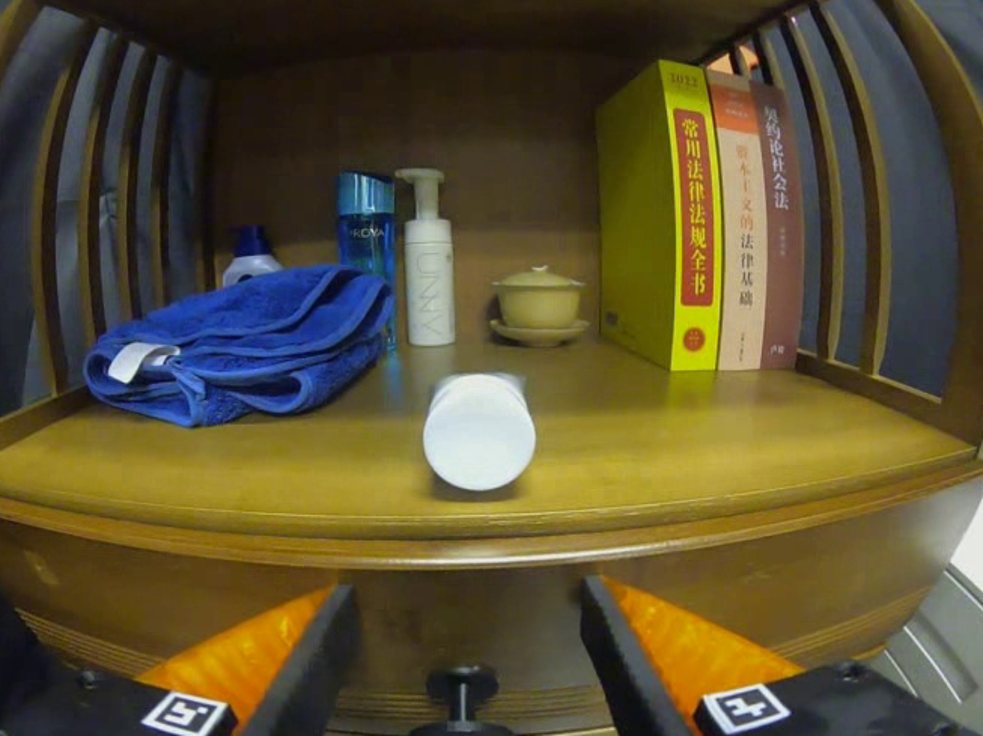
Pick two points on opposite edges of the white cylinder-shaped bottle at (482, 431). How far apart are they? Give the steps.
Physical size ≈ 3.7 cm
Opposite edges: (422, 431), (535, 431)
Apparent size = 535 - 422 = 113 px
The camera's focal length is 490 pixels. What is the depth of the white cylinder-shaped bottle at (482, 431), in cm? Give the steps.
Depth = focal length · physical size / apparent size = 490 · 3.7 / 113 = 16.0 cm
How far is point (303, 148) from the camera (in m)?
0.42
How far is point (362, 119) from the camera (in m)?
0.42
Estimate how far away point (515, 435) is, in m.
0.16
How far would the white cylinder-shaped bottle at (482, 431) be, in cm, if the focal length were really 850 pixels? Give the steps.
Depth = focal length · physical size / apparent size = 850 · 3.7 / 113 = 27.8 cm
